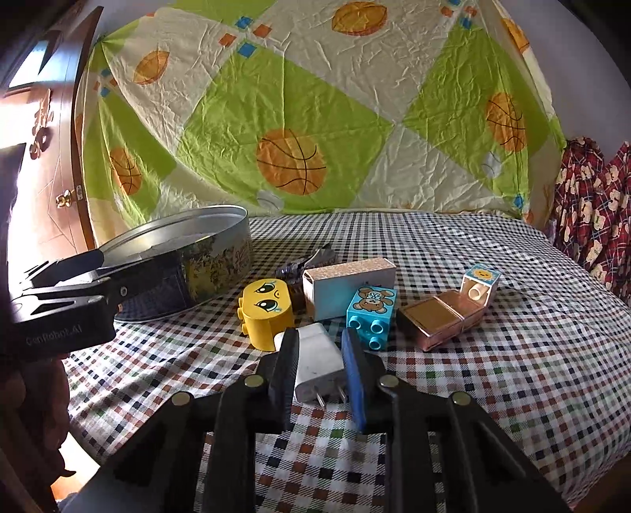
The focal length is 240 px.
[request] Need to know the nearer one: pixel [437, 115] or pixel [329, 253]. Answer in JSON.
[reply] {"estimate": "pixel [329, 253]"}
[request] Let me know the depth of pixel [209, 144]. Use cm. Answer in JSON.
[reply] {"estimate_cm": 48.6}
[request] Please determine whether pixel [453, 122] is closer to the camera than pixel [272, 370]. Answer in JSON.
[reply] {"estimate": false}
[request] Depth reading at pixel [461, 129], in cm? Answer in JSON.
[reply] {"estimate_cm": 41.9}
